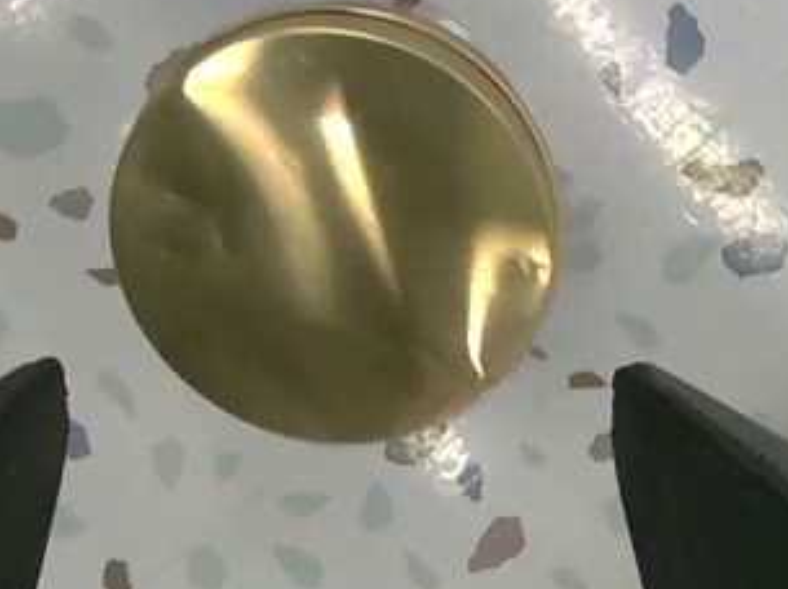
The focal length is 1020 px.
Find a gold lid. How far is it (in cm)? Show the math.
Location: (334, 215)
Opposite edges: (109, 223), (556, 223)
Apparent size = 556 − 109 = 447 px
Physical size ≈ 8.1 cm
Depth = focal length × physical size ÷ apparent size = 1020 × 8.1 ÷ 447 = 18.5 cm
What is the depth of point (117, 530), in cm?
28.8
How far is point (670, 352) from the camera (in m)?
0.261
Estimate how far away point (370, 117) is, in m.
0.175
